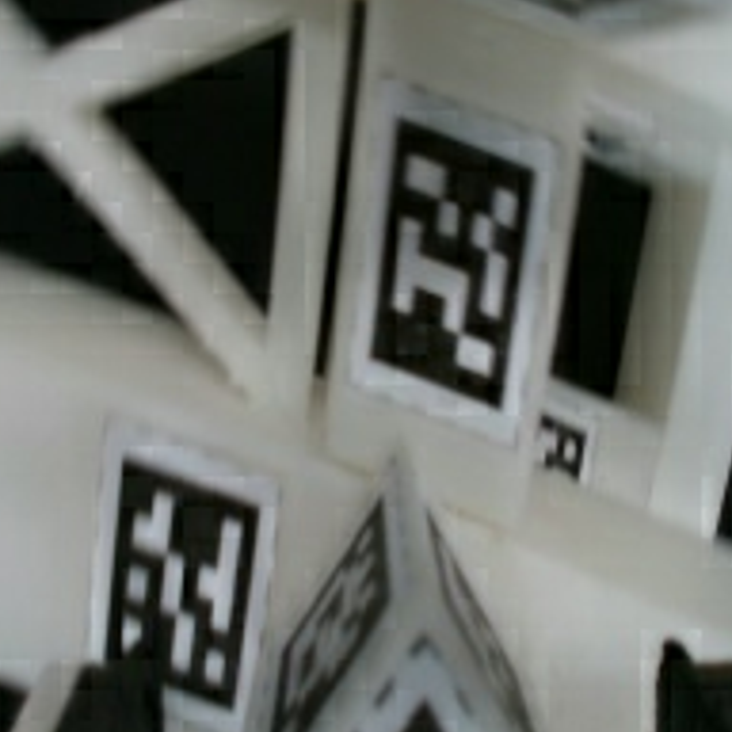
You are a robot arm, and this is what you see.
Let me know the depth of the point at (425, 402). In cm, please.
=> ~9 cm
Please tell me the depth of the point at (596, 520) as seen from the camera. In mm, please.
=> ~113 mm
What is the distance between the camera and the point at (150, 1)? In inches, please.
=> ~7 in
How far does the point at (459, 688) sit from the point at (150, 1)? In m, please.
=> ~0.15 m
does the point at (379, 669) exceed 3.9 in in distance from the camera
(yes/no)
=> No
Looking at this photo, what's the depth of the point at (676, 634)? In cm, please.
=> ~10 cm
